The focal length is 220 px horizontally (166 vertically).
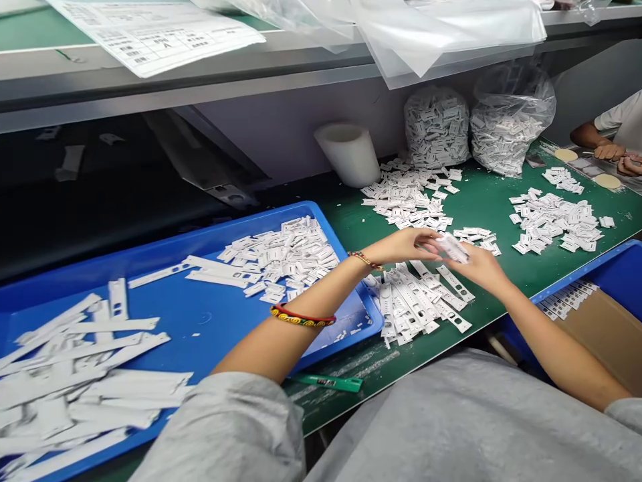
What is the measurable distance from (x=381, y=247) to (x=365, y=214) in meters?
0.299

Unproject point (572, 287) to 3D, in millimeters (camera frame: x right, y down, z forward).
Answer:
(750, 209, 435)

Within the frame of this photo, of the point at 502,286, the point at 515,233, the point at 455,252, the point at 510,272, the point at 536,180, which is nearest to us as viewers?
the point at 502,286

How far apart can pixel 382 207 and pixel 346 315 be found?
0.324 meters

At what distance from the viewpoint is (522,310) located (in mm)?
217

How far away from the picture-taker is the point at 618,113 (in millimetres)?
361

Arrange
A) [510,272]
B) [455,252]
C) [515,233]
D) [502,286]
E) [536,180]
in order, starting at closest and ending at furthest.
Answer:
[502,286]
[455,252]
[510,272]
[515,233]
[536,180]

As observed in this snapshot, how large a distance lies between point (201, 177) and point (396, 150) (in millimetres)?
457

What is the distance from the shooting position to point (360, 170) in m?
0.571

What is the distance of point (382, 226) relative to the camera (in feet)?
1.717

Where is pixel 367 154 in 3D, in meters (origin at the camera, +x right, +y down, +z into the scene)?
(0.094, -0.270, 0.532)

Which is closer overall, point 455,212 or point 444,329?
point 444,329

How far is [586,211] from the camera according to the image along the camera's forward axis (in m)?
0.309

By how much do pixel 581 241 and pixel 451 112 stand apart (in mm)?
495

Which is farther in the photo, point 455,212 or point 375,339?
point 455,212

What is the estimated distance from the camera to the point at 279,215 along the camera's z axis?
59.3 centimetres

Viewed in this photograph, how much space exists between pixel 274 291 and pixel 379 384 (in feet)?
0.960

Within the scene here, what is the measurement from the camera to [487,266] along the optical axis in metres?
0.260

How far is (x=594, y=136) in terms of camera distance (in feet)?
1.452

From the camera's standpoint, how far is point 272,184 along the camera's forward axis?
71.7 centimetres

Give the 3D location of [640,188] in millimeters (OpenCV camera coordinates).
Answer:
(1139, -278, 382)

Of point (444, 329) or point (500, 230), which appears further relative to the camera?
point (500, 230)

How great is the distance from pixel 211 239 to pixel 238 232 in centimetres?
4.8
